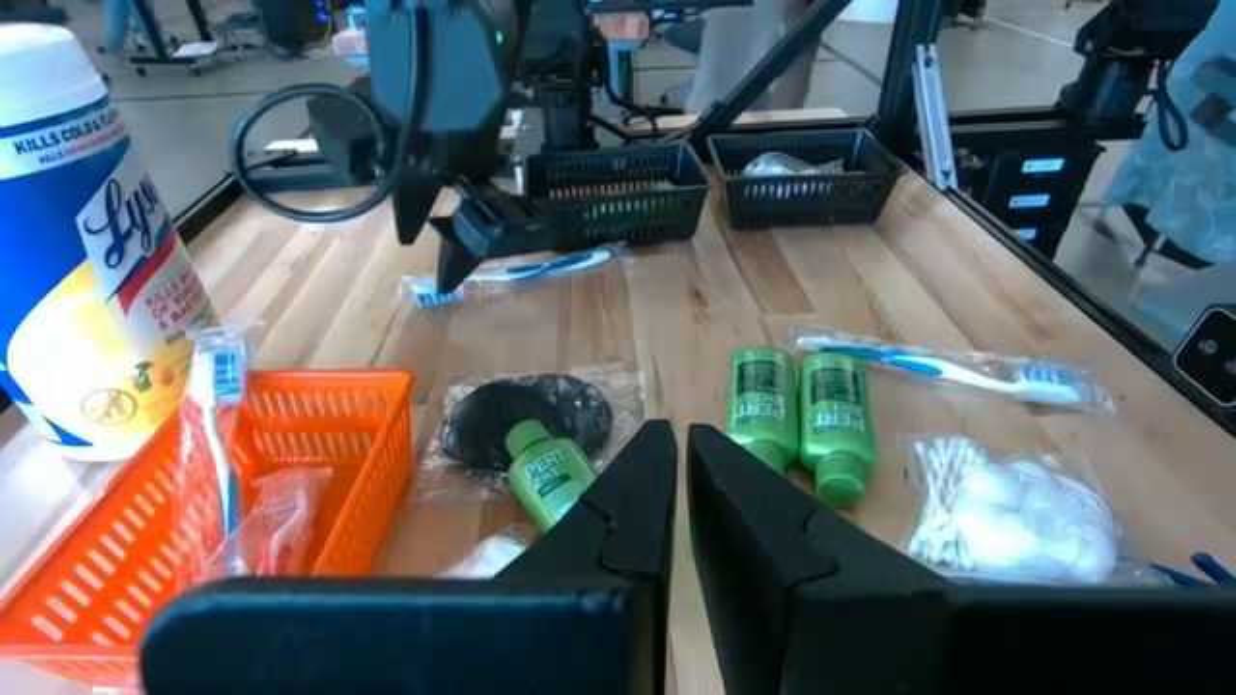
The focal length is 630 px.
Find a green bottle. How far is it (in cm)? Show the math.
Pixel: (761, 427)
Edges: (729, 409), (794, 409)
Span in pixels = 794 - 729 = 65 px
Real span ≈ 3.6 cm
Distance from the camera = focal length * real span / span in pixels = 630 * 3.6 / 65 = 34.9 cm
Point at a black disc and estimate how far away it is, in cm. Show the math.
Pixel: (555, 398)
Edges: (442, 434), (610, 408)
Span in pixels = sqrt((610 - 442)^2 + (434 - 408)^2) = 170 px
Real span ≈ 9.7 cm
Distance from the camera = focal length * real span / span in pixels = 630 * 9.7 / 170 = 35.9 cm
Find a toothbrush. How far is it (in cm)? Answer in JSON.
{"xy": [1045, 383], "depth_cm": 35.7}
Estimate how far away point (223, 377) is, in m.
0.310
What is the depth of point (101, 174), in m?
0.297
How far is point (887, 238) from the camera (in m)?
0.534
